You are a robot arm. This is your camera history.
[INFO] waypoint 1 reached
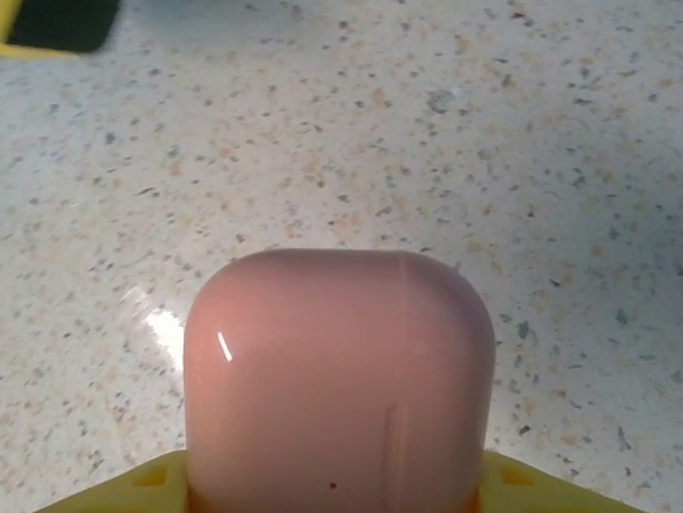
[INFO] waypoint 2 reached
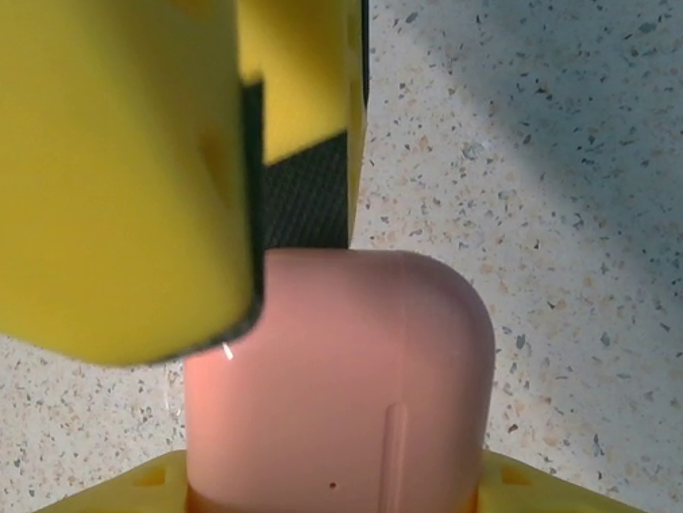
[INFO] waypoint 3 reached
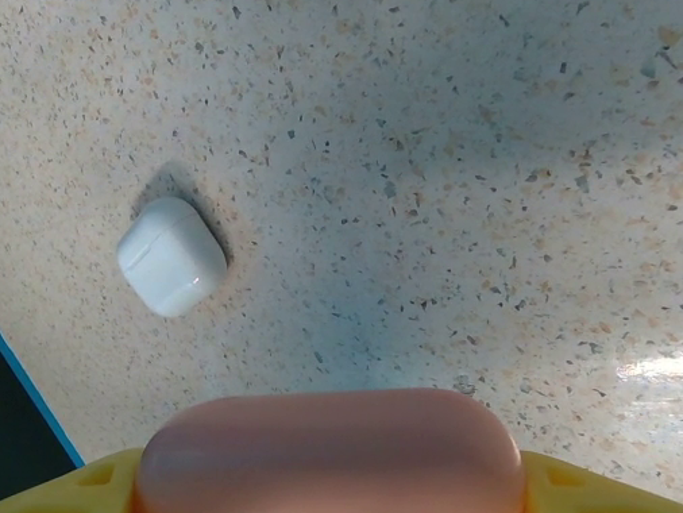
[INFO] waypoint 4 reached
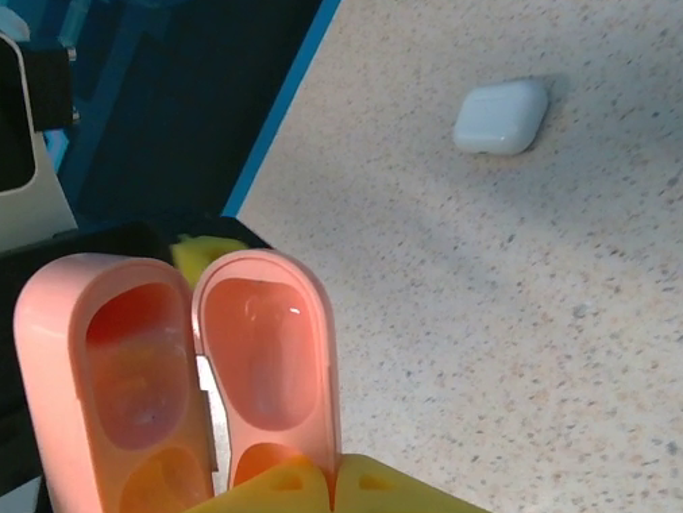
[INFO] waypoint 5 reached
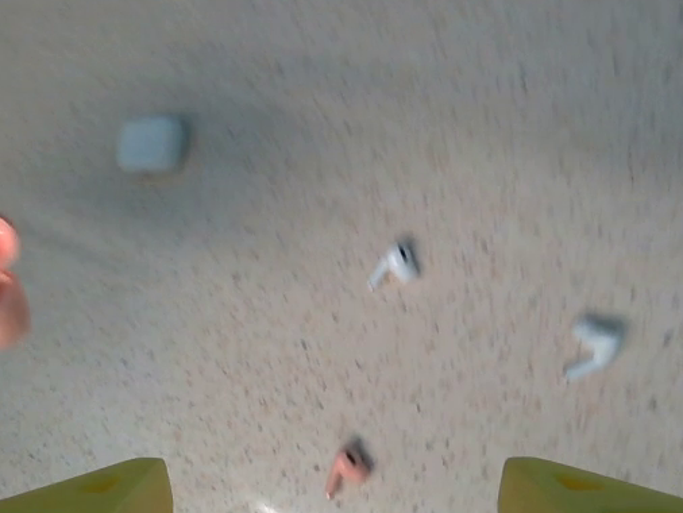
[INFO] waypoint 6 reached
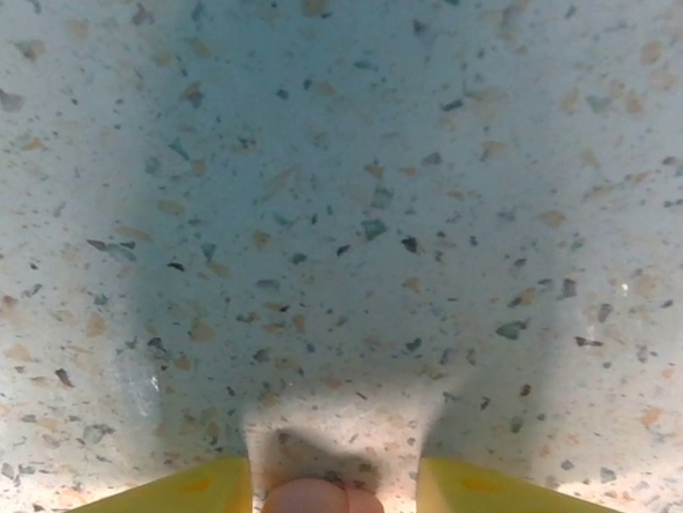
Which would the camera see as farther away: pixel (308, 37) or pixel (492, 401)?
pixel (492, 401)
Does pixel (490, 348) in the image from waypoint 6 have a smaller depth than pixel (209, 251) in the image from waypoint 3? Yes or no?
Yes
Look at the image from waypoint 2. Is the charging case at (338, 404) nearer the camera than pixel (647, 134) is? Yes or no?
Yes
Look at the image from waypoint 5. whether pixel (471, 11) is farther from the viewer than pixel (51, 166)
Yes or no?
No
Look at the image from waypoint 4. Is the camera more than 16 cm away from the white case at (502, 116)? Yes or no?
Yes
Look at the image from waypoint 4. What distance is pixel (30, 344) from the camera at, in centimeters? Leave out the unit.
7.9
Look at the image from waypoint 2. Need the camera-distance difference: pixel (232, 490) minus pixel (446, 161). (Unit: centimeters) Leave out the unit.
-13.5
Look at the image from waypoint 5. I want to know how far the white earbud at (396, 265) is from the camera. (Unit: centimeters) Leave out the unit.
30.4
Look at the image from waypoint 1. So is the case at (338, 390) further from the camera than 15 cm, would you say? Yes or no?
No
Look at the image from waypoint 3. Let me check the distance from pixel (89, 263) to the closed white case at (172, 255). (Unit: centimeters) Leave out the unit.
11.9
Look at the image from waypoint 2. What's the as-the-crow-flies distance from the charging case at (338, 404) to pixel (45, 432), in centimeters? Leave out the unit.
23.0
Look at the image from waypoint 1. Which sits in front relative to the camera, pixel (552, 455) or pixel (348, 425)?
pixel (348, 425)
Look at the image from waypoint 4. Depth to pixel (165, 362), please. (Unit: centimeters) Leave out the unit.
8.7
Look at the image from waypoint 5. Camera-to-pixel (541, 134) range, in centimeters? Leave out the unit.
29.8
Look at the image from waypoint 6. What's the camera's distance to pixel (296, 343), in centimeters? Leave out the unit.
8.1
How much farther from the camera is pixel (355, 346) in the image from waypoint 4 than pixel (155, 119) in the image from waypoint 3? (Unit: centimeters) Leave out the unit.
17.7
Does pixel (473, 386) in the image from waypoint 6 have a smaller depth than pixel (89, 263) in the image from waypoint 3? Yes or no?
Yes
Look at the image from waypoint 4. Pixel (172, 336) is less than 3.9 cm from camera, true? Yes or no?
No
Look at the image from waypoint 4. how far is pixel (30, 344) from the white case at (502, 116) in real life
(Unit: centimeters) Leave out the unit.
29.4
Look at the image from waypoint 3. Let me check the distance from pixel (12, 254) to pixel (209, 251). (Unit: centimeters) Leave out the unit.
23.6
